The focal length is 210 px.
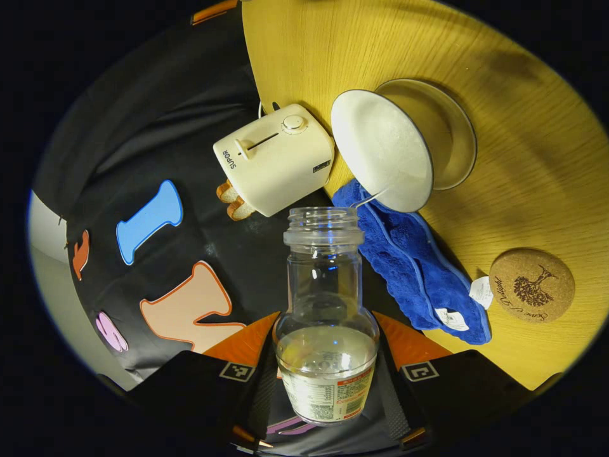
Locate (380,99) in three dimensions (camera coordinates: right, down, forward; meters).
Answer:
(0.036, -0.074, 0.077)

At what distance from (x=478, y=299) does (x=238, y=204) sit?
39.2 cm

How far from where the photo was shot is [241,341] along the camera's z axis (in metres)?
0.090

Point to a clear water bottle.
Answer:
(325, 318)

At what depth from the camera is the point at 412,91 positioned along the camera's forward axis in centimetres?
9.2

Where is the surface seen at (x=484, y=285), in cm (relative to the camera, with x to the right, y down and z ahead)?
(20.3, 7.4, 15.3)

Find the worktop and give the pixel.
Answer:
(524, 177)

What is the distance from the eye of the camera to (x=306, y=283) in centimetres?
9.1

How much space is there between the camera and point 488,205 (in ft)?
0.366

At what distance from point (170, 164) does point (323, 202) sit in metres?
0.418

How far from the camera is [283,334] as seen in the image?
9.2cm

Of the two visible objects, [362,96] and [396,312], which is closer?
[362,96]

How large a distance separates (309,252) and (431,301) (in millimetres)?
298

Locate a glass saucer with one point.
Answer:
(451, 129)

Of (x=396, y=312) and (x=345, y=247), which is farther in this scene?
(x=396, y=312)

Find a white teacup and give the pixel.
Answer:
(387, 148)

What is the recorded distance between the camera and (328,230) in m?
0.088

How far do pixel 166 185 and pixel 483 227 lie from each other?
611 mm

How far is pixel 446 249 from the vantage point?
0.198 metres

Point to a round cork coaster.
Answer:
[533,285]

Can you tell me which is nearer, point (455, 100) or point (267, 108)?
point (455, 100)

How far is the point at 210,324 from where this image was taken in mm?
370
